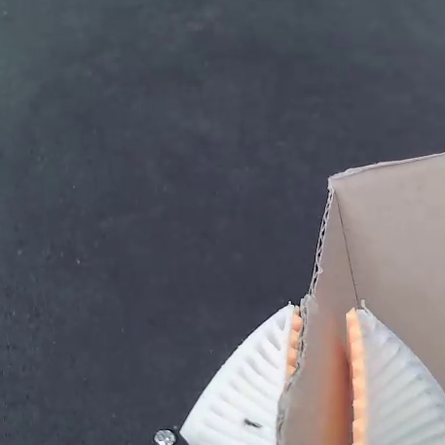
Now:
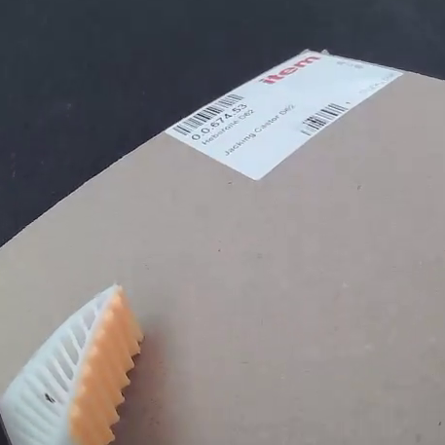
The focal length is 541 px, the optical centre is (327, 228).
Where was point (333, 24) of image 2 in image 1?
out of view
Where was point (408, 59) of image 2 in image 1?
out of view
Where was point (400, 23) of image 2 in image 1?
out of view
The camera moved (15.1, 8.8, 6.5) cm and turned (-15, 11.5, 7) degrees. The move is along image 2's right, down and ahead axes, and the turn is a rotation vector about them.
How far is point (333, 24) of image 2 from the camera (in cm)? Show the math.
Match in image 1: out of view, so can't triangulate
Depth ≈ 33.3 cm
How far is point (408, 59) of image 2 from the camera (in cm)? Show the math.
Match in image 1: out of view, so can't triangulate
Depth ≈ 34.7 cm
